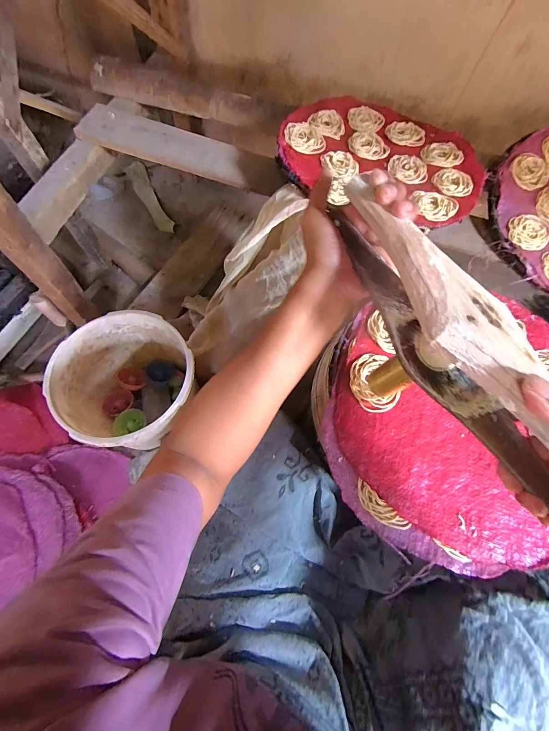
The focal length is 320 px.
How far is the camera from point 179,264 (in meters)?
0.889

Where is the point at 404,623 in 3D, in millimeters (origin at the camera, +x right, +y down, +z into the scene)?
(155, 309, 381)

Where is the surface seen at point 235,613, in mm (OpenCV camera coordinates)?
(-46, 291, 374)

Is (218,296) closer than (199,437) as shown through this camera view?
No

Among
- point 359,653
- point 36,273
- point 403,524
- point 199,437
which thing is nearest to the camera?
point 199,437

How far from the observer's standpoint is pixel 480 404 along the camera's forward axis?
0.258 m

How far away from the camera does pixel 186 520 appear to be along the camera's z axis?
25.5 centimetres

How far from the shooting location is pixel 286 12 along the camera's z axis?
0.716m

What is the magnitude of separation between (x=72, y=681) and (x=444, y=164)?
75.9 cm

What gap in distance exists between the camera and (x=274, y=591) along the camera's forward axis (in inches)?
16.16

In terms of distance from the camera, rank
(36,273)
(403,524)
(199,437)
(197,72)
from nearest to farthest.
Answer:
(199,437)
(403,524)
(36,273)
(197,72)

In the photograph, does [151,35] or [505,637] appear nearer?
[505,637]

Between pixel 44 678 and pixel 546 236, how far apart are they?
31.54 inches

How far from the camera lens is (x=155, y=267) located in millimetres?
933

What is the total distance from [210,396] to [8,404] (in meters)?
0.648

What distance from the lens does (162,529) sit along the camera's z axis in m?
0.236

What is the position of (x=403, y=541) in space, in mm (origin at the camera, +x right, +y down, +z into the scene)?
(133, 183, 329)

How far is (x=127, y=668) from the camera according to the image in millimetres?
171

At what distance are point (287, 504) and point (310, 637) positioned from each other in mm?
158

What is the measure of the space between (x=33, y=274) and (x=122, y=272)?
384 mm

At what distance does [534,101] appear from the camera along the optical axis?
703 mm

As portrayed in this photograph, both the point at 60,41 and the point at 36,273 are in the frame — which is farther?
the point at 60,41

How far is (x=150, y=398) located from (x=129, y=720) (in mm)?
602
